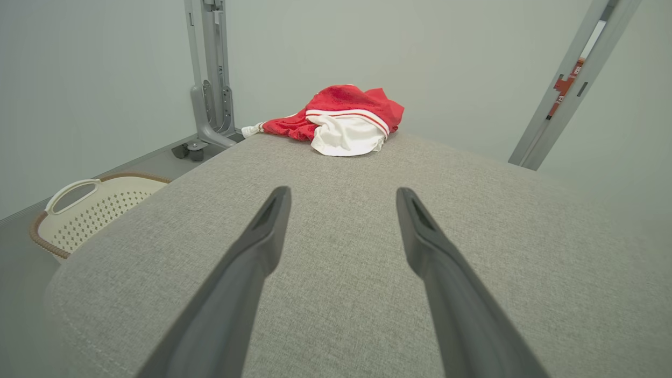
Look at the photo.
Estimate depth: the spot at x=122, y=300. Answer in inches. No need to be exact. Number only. 8
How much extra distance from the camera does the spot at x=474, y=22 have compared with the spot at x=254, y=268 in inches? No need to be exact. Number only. 21
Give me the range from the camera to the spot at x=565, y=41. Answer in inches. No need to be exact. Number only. 22
